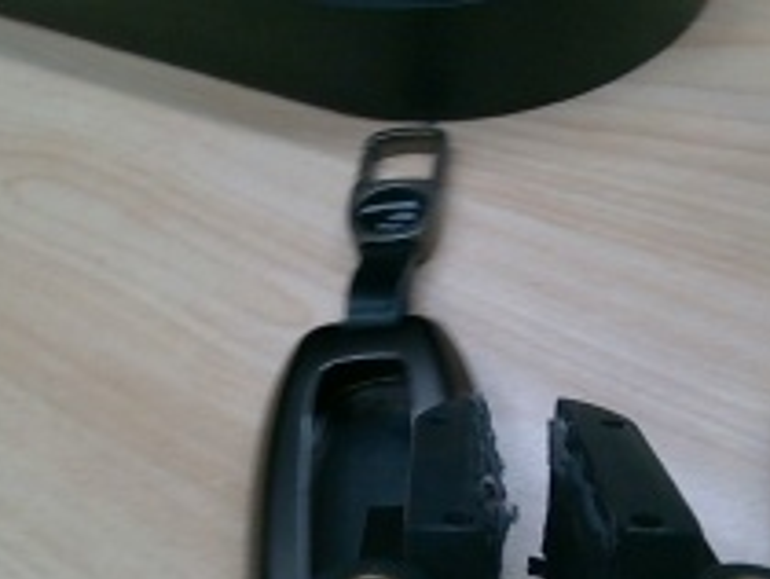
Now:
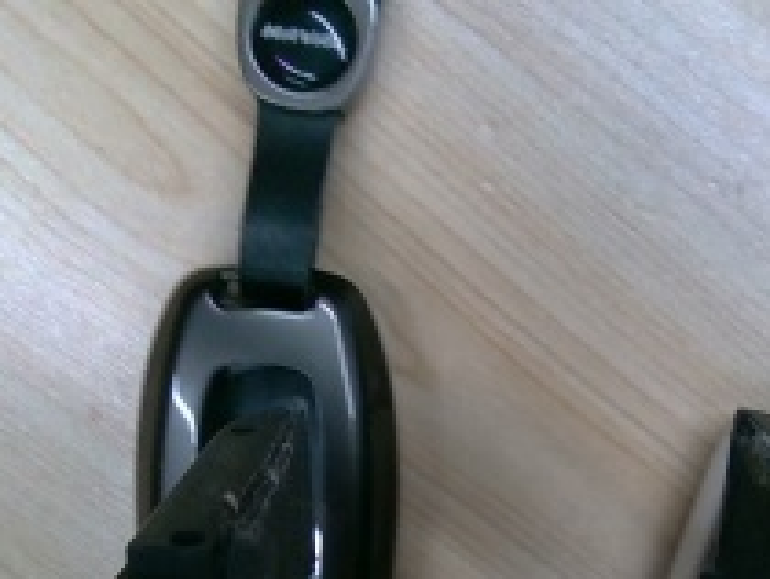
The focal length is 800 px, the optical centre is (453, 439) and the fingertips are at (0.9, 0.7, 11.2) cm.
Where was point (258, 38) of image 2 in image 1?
[359, 214]
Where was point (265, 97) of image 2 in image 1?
[364, 240]
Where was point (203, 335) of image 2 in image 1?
[314, 355]
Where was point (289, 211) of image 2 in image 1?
[382, 293]
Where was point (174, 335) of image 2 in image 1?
[292, 363]
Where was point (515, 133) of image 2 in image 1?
[551, 254]
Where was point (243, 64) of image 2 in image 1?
[349, 228]
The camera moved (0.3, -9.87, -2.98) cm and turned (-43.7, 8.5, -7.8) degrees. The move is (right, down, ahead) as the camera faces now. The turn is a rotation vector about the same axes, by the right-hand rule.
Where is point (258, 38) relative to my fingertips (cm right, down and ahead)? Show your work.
Same point in image 1: (359, 214)
Lens distortion: small
Without the rotation = (359, 214) rotated by (43.7, -8.5, 7.8) degrees = (214, -1004)
Parallax in y = -1004 - 38 = -1042 px
Pixels from centre = -1004 - 439 = -1443 px
Depth = (focal length * move down - pixels from centre * move ahead) / parallax = (800 * (-9.87) - (-1443) * (-2.98)) / (-1042) = (-7896 - 4300.14) / (-1042) = -12196.14 / (-1042) = 11.7 cm
Right of the camera = (x - centre x) * depth / focal length = (258 - 453) * 11.7 / 800 = -2.9 cm
Down from the camera = (y - centre y) * depth / focal length = (38 - 439) * 11.7 / 800 = -5.9 cm
From the fingertips = (right, down, depth) - fingertips = (-2.9, -5.9, 11.7) - (0.9, 0.7, 11.2) = (-3.8, -6.6, 0.5) cm
Between the fingers? no
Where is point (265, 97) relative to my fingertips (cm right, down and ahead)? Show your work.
Same point in image 1: (364, 240)
Lens distortion: small
Without the rotation = (364, 240) rotated by (43.7, -8.5, 7.8) degrees = (225, -904)
Parallax in y = -904 - 97 = -1001 px
Pixels from centre = -904 - 439 = -1343 px
Depth = (focal length * move down - pixels from centre * move ahead) / parallax = (800 * (-9.87) - (-1343) * (-2.98)) / (-1001) = (-7896 - 4002.14) / (-1001) = -11898.14 / (-1001) = 11.9 cm
Right of the camera = (x - centre x) * depth / focal length = (265 - 453) * 11.9 / 800 = -2.8 cm
Down from the camera = (y - centre y) * depth / focal length = (97 - 439) * 11.9 / 800 = -5.1 cm
From the fingertips = (right, down, depth) - fingertips = (-2.8, -5.1, 11.9) - (0.9, 0.7, 11.2) = (-3.7, -5.8, 0.7) cm
Between the fingers? no
